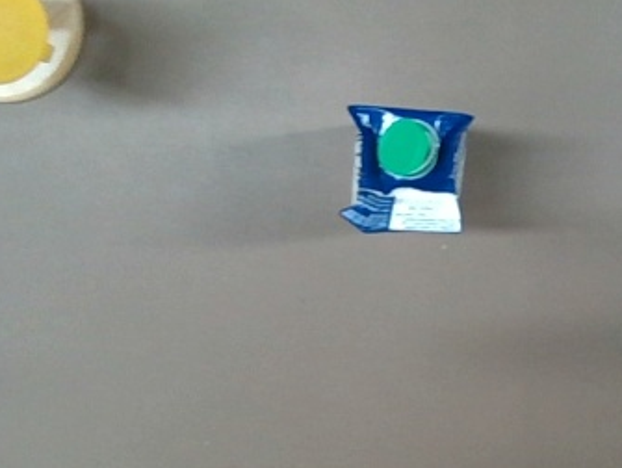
> distance pixel (x=390, y=442) and pixel (x=156, y=67)
In cm, please. Format: JSON
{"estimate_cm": 36.7}
> distance pixel (x=498, y=45) and pixel (x=346, y=23)
In cm, please. Format: JSON
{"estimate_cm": 12.2}
> distance pixel (x=149, y=123) and pixel (x=333, y=281)
In cm, please. Format: JSON
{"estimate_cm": 19.6}
> Range to pixel (x=149, y=123), in cm? Format: JSON
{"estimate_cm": 61.9}
